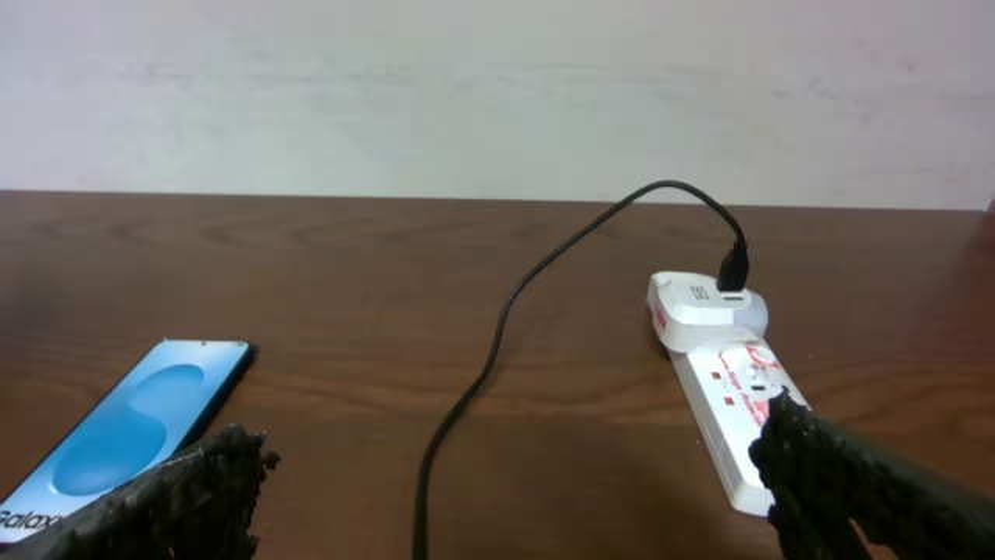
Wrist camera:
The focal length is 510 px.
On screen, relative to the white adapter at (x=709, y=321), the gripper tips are lower.
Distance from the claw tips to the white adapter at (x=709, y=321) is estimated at 28.0cm.
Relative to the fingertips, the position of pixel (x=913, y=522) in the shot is lower.
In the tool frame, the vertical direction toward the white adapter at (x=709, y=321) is down.
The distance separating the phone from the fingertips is 30.3cm.
